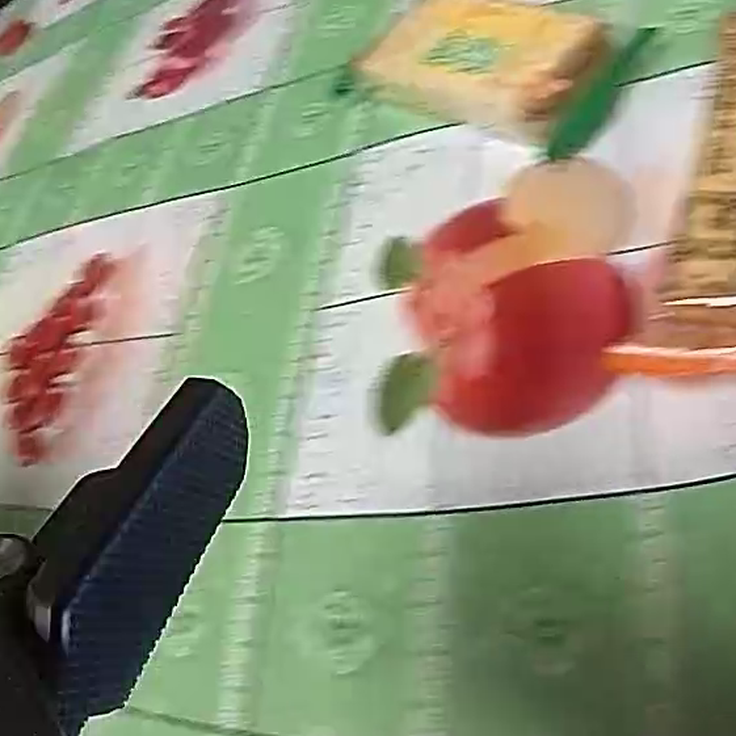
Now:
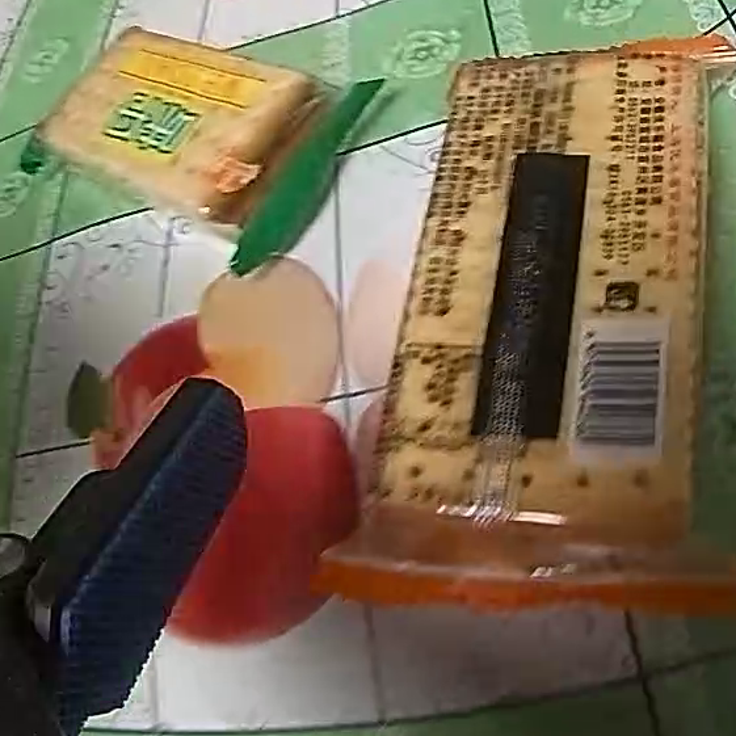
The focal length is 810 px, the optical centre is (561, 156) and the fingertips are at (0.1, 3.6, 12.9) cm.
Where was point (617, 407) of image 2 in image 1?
out of view
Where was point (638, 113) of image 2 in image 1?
out of view
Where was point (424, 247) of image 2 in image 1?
[705, 131]
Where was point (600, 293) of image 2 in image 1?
out of view
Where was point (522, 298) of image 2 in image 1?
out of view
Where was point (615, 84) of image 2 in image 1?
out of view
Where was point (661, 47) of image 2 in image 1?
out of view
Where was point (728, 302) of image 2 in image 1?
out of view
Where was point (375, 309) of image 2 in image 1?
[653, 192]
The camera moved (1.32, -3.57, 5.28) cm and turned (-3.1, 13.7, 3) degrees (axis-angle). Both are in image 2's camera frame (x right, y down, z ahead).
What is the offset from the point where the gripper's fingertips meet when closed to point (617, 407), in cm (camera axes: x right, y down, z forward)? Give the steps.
Same point in image 1: out of view, so can't triangulate
Depth by eye ≈ 12.5 cm
Right of the camera = (x − centre x) × depth / focal length = (617 − 561) × 12.5 / 810 = 0.9 cm
Down from the camera = (y − centre y) × depth / focal length = (407 − 156) × 12.5 / 810 = 3.9 cm
Offset = (right, down, depth) − fingertips = (0.9, 3.9, 12.5) − (0.1, 3.6, 12.9) = (0.8, 0.3, -0.4) cm
Would the fingertips close on that exact spot? yes
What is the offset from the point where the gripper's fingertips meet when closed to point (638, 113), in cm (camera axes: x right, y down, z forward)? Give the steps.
Same point in image 1: out of view, so can't triangulate
Depth by eye ≈ 16.4 cm
Right of the camera = (x − centre x) × depth / focal length = (638 − 561) × 16.4 / 810 = 1.6 cm
Down from the camera = (y − centre y) × depth / focal length = (113 − 156) × 16.4 / 810 = -0.9 cm
Offset = (right, down, depth) − fingertips = (1.6, -0.9, 16.4) − (0.1, 3.6, 12.9) = (1.5, -4.5, 3.5) cm
Would the fingertips close on that exact spot? no
